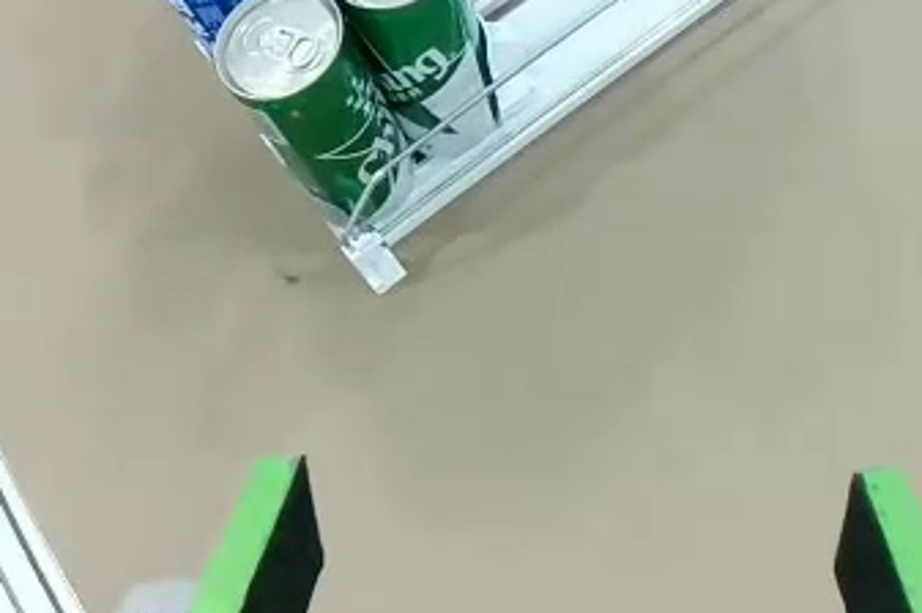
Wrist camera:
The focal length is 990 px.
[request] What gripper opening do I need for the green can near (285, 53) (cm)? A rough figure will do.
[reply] 5
